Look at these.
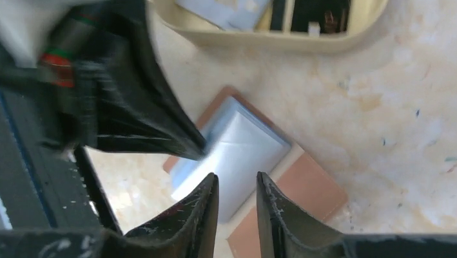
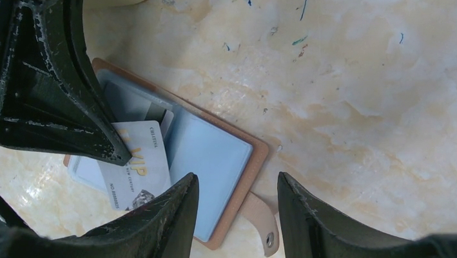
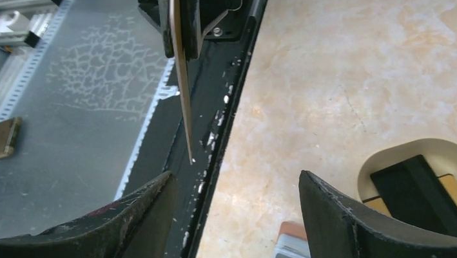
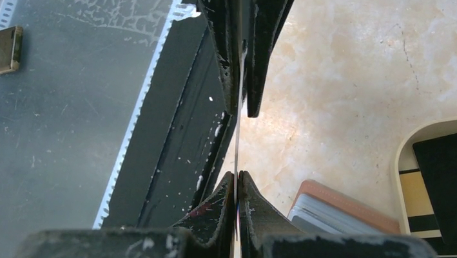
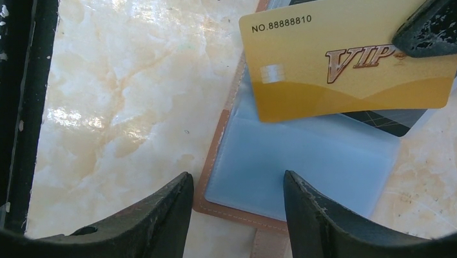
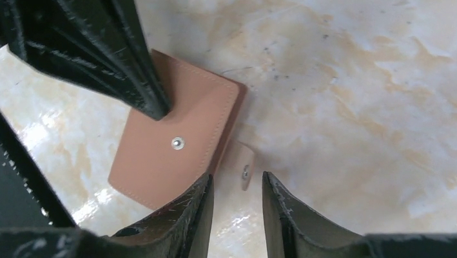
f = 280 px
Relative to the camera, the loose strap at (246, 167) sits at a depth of 20.9cm.
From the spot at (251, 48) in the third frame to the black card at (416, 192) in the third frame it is 28.2cm.
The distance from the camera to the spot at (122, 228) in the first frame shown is 30.0cm.
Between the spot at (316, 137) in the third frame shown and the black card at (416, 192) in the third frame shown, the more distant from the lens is the spot at (316, 137) in the third frame shown.
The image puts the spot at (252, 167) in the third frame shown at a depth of 33.4cm.
